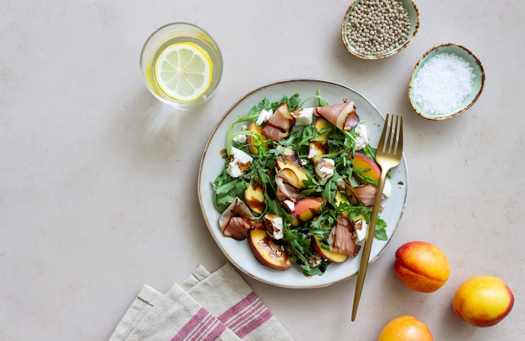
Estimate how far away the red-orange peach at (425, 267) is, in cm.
77.4
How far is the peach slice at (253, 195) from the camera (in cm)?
77.3
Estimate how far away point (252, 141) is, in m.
0.772
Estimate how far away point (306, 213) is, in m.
0.764
